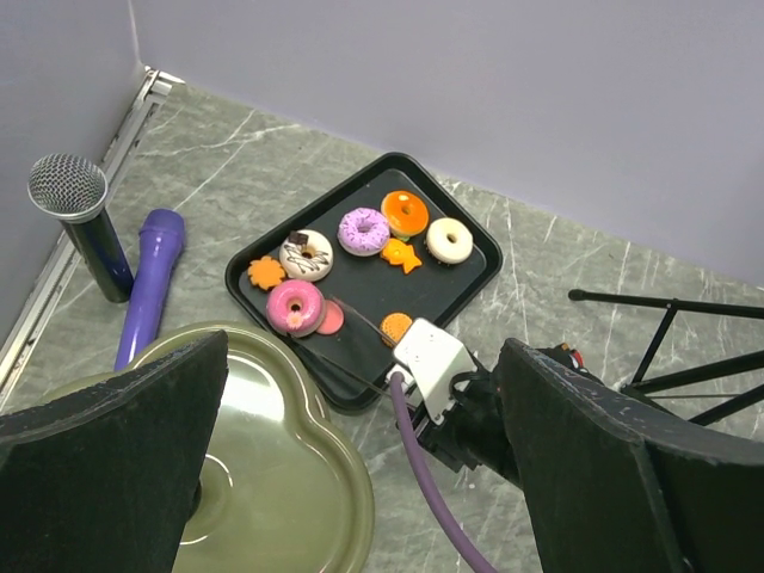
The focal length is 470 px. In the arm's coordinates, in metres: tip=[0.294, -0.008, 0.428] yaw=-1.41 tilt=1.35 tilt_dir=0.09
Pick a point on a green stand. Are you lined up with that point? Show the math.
Green stand: at (281, 503)
Spot straight below the gripper: (290, 425)
Error right in the image ≈ -0.001 m
Error up in the image ≈ -0.043 m
Image right, in the arm's axes = (cos(yaw), sin(yaw)) = (cos(-1.41), sin(-1.41)) = (0.160, -0.987)
Image up, in the arm's axes = (-sin(yaw), cos(yaw)) = (0.987, 0.160)
Move = error right × image right + error up × image up = -0.001 × (0.160, -0.987) + (-0.043) × (0.987, 0.160) = (-0.043, -0.006) m
Target = tip + move = (0.294, -0.008) + (-0.043, -0.006) = (0.251, -0.014) m
Length of the move = √((-0.043)² + (-0.006)²) = 0.043 m
Lined up (within 0.02 m)? 0.043 ≥ 0.02, so no
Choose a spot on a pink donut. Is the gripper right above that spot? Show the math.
Pink donut: at (295, 306)
Spot straight below the gripper: (290, 425)
Error right in the image ≈ 0.020 m
Error up in the image ≈ 0.175 m
Image right, in the arm's axes = (cos(yaw), sin(yaw)) = (cos(-1.41), sin(-1.41)) = (0.160, -0.987)
Image up, in the arm's axes = (-sin(yaw), cos(yaw)) = (0.987, 0.160)
Move = error right × image right + error up × image up = 0.020 × (0.160, -0.987) + 0.175 × (0.987, 0.160) = (0.176, 0.008) m
Target = tip + move = (0.294, -0.008) + (0.176, 0.008) = (0.470, 0.000) m
Length of the move = √(0.176² + 0.008²) = 0.176 m
Lined up (within 0.02 m)? 0.176 ≥ 0.02, so no
